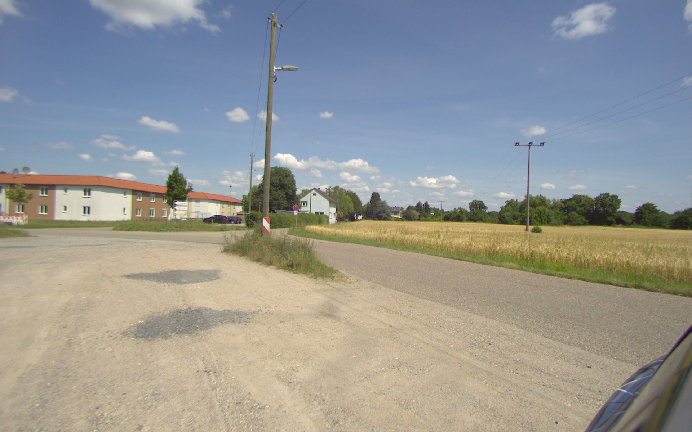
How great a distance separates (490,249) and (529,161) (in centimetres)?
4383

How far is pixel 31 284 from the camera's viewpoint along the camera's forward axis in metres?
7.29

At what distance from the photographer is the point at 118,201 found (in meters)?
59.7

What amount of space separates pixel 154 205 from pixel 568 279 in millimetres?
74368

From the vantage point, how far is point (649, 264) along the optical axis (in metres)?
9.00

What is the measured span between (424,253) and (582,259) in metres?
4.83

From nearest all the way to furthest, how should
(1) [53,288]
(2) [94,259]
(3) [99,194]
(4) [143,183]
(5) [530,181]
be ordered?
(1) [53,288], (2) [94,259], (5) [530,181], (3) [99,194], (4) [143,183]

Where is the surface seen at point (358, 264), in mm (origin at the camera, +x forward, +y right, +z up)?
(10078, 483, -1440)

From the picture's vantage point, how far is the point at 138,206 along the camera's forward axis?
6487 centimetres

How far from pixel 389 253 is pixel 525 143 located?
4696cm

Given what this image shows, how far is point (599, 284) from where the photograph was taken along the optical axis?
7549 millimetres

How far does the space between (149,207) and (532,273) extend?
72.2m

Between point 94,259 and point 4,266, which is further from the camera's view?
point 94,259

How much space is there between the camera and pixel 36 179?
5825 centimetres

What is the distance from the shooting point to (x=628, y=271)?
27.0 ft

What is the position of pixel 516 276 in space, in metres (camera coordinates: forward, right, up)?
(8.33, 4.08, -1.45)

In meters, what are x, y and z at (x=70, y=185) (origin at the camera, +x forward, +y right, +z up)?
(56.18, -42.62, 4.04)

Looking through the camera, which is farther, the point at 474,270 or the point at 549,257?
the point at 549,257

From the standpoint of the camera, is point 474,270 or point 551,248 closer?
point 474,270

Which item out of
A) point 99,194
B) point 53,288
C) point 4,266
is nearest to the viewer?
point 53,288

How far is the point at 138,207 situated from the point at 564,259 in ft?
228

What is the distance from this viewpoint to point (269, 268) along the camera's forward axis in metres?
9.34

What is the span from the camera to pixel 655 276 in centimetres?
802
